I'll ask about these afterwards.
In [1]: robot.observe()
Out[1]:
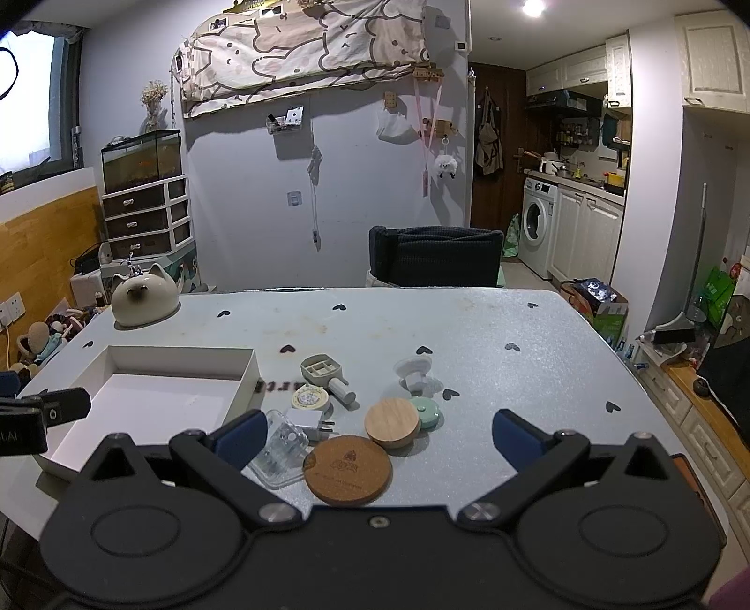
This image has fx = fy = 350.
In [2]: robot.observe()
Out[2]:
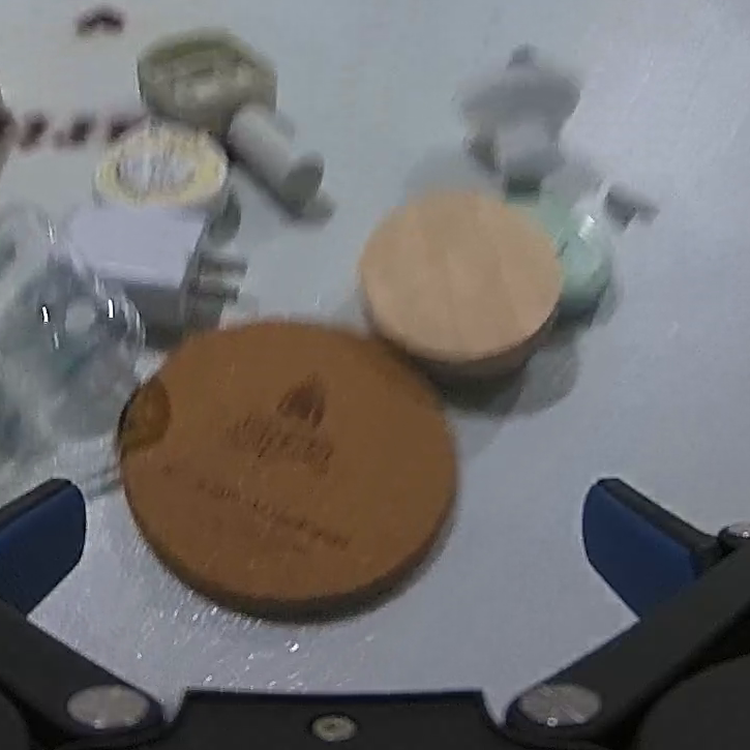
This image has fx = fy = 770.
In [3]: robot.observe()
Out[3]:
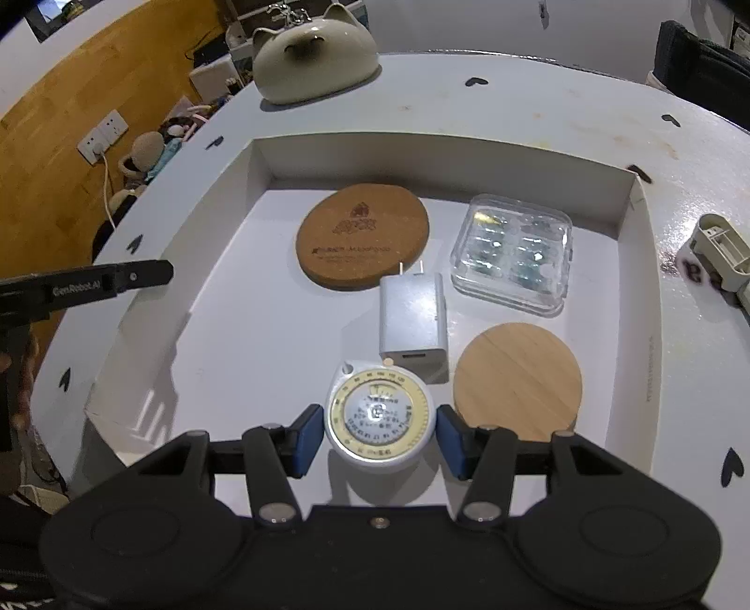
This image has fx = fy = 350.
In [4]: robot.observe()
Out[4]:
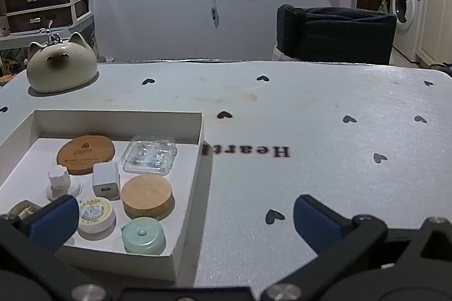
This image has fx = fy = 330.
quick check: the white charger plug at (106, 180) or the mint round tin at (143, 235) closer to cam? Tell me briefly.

It looks like the mint round tin is nearer.

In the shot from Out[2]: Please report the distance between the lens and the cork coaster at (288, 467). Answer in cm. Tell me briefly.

Its depth is about 21.4 cm.

